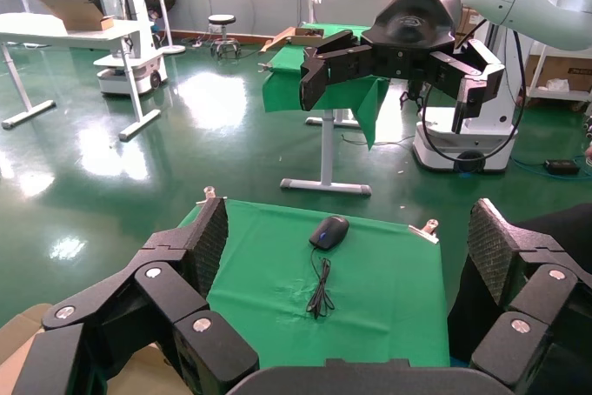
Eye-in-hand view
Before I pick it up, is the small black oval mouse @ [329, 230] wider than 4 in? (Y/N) N
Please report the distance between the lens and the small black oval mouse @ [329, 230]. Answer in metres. 0.822 m.
